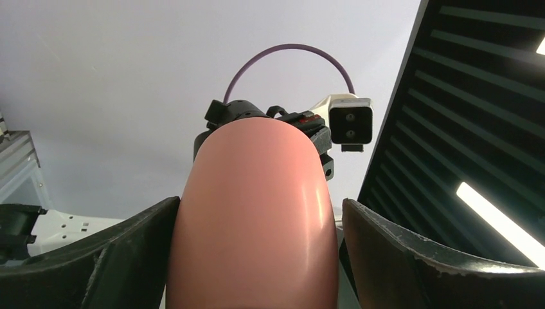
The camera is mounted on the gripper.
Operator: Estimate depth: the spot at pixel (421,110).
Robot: 236.2 cm
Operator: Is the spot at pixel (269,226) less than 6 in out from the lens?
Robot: Yes
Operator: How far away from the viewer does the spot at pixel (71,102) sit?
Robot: 63.5 cm
